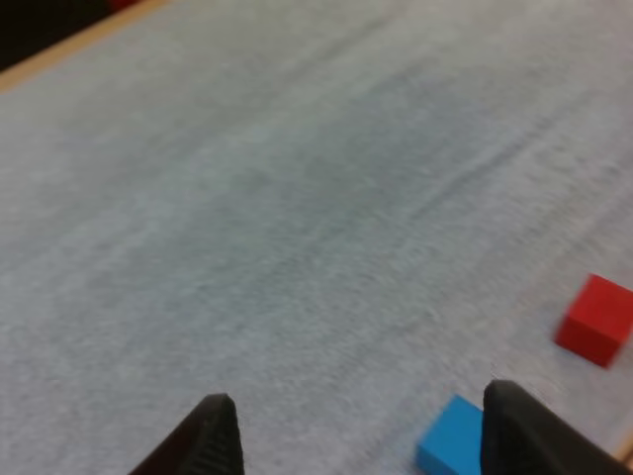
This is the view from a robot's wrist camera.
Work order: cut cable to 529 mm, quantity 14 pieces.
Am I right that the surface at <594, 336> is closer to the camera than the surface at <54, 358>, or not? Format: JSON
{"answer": true}
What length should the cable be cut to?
The cable should be cut to 529 mm.
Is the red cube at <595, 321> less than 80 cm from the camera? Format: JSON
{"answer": true}
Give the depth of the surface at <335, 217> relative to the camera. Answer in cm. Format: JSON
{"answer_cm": 50.8}
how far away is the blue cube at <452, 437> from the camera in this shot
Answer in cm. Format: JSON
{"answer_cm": 34.9}
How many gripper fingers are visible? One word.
Two
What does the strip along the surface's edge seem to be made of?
It seems to be made of wood.
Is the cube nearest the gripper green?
No, the cube nearest the gripper is blue.
